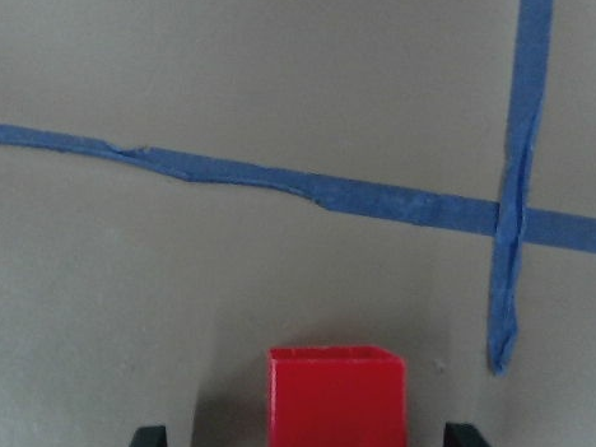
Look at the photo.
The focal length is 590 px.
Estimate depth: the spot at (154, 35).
17.2 centimetres
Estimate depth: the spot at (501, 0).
18.0 centimetres
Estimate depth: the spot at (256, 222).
16.8 centimetres
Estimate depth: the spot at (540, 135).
17.7 centimetres
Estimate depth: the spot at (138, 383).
16.1 centimetres
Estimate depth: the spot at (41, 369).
15.9 centimetres
